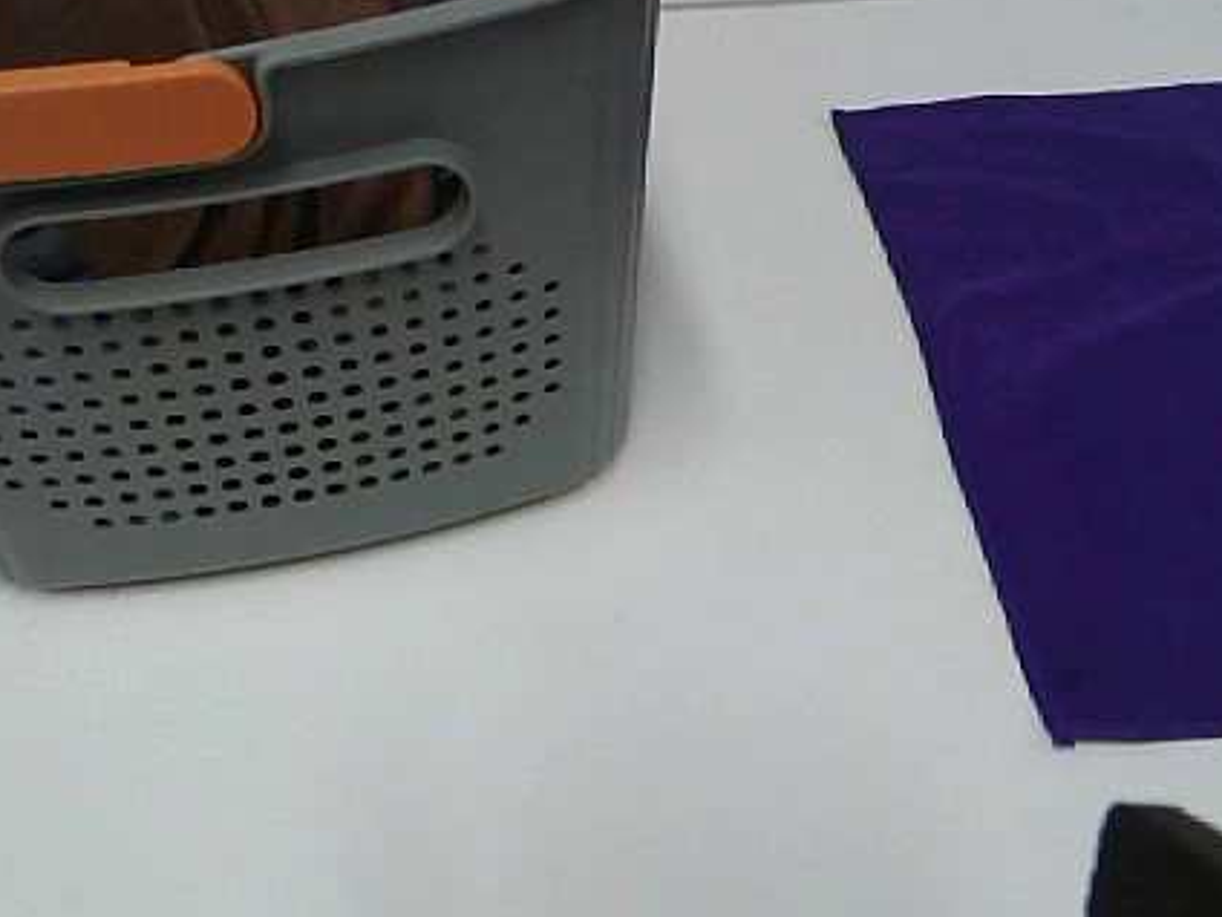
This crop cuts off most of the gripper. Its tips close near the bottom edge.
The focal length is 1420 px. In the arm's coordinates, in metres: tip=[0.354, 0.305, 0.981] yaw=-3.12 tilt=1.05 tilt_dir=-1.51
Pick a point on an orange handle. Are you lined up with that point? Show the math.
Orange handle: pixel (96, 116)
Going straight down, the gripper lands: below the picture
Error right in the picture ≈ -0.092 m
Error up in the picture ≈ 0.209 m
Picture right, in the arm's axes = (cos(yaw), sin(yaw)) = (cos(-3.12), sin(-3.12)) = (-1.000, -0.022)
Picture up, in the arm's axes = (-sin(yaw), cos(yaw)) = (0.022, -1.000)
Move = error right · picture right + error up · picture up = -0.092 · (-1.000, -0.022) + 0.209 · (0.022, -1.000) = (0.097, -0.207) m
New position = tip + move = (0.354, 0.305) + (0.097, -0.207) = (0.451, 0.098) m
Length of the move = √(0.097² + (-0.207)²) = 0.229 m
Lined up (within 0.02 m)? 0.229 ≥ 0.02, so no
